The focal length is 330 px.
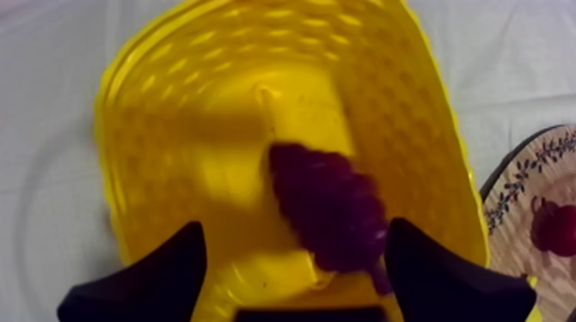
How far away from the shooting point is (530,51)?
273 millimetres

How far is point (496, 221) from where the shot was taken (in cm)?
25.3

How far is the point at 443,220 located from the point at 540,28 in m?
0.285

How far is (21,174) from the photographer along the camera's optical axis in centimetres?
28.3

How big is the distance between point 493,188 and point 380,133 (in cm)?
12.3

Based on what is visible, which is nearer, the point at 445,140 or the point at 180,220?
the point at 445,140

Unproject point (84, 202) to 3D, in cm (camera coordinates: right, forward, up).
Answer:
(-19.7, 27.8, -4.0)

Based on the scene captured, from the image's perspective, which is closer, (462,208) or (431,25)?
(462,208)

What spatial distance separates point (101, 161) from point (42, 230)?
20.8 cm

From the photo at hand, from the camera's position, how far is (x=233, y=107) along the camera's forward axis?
0.277 m

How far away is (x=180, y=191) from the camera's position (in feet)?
0.777

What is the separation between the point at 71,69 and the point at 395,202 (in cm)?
33.9

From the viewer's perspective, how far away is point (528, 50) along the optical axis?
27.4 centimetres

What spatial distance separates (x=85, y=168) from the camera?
28.0 centimetres

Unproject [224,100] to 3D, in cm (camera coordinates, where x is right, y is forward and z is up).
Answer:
(-5.3, 27.6, 5.1)

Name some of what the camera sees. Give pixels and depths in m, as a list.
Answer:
- yellow basket (162,129): 0.234 m

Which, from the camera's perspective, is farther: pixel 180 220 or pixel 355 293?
pixel 355 293

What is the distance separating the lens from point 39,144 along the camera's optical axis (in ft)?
0.934
